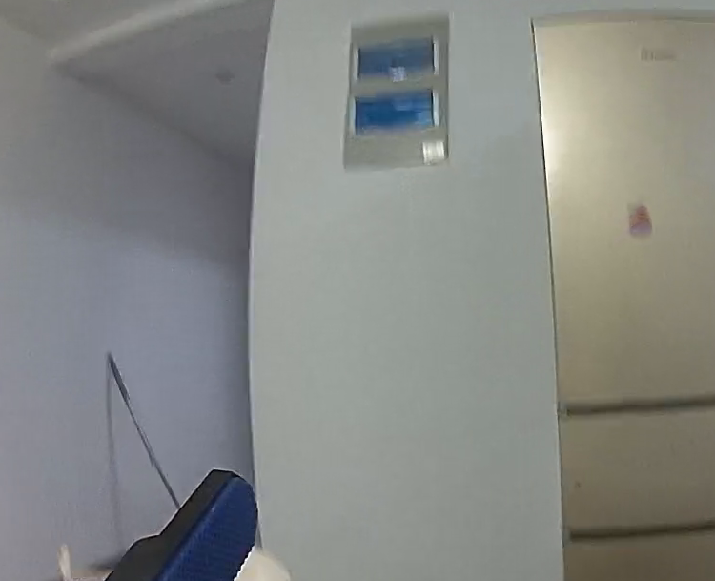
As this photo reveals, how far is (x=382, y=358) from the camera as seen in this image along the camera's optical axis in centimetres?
166.1

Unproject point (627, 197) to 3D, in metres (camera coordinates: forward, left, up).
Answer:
(1.008, -0.502, 0.181)

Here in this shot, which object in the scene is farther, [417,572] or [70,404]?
[70,404]

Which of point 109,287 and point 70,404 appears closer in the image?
point 70,404

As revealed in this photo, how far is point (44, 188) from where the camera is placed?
7.889ft

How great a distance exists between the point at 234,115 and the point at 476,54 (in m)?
1.861

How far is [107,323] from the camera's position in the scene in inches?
109.49

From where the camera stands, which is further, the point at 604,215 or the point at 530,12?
the point at 530,12

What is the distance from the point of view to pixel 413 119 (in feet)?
5.614

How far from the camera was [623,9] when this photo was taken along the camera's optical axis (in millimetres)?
1545

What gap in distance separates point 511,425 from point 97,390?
2.078 meters

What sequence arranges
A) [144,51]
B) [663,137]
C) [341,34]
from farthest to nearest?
[144,51] → [341,34] → [663,137]

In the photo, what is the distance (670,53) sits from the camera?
100.4 centimetres

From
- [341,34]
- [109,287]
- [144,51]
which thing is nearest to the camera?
[341,34]

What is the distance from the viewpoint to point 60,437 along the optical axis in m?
2.408

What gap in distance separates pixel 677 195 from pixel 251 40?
6.454 feet

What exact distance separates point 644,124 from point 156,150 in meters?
2.803

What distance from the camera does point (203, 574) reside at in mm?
91

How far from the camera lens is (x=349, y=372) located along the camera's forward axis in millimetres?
1689

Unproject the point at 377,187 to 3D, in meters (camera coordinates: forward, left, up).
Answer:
(1.723, -0.053, 0.304)

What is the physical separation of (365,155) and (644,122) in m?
0.911

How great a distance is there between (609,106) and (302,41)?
1.194 meters

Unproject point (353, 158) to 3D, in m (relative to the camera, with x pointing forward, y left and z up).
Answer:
(1.759, 0.022, 0.398)
